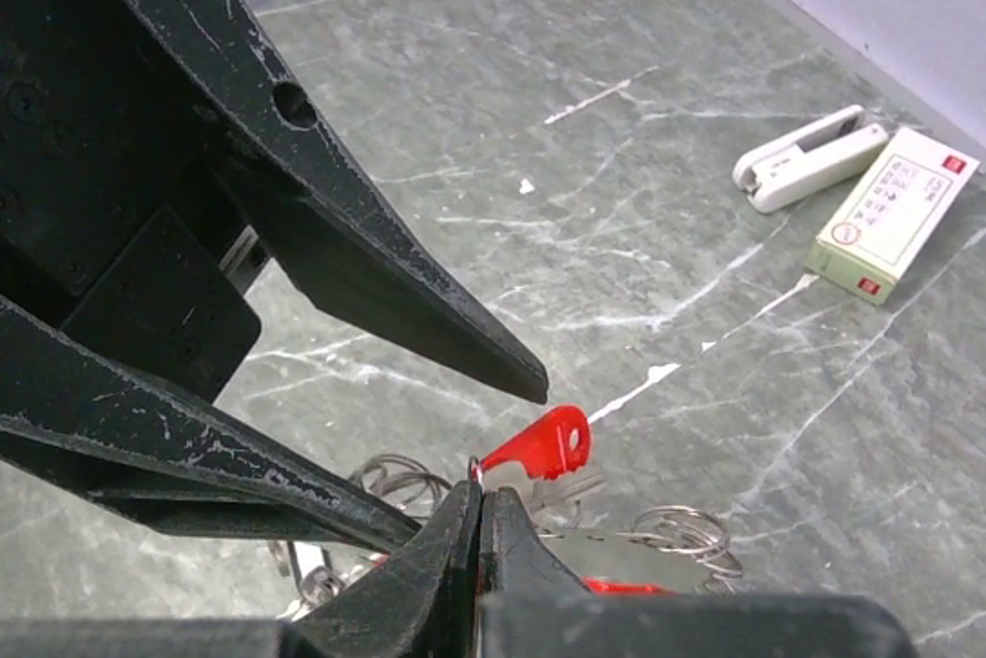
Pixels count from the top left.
Q1. Does a 80 millimeters opening suffice to grasp the white stapler across its width? (Y/N)
A1. Y.

Q2. How long is the white stapler in reality?
A2. Roughly 101 millimeters.

